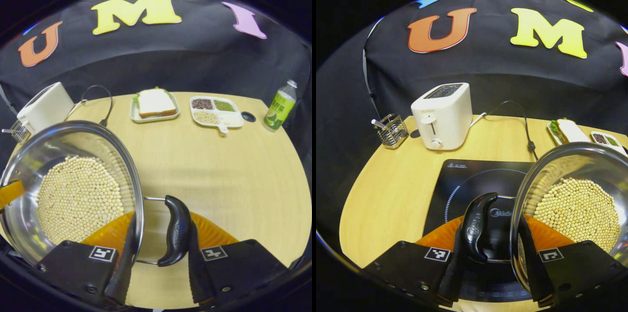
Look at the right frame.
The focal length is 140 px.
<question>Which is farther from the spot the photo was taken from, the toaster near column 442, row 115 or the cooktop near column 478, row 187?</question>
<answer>The toaster is further.</answer>
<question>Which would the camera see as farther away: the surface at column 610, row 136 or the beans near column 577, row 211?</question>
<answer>Looks like the surface at column 610, row 136.</answer>
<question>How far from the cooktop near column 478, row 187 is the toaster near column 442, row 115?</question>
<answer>I'd say 191 millimeters.</answer>
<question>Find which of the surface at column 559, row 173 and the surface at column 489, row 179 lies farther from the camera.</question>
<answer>The surface at column 489, row 179 is the more distant one.</answer>
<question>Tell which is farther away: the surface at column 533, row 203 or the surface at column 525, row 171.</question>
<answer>That would be the surface at column 525, row 171.</answer>
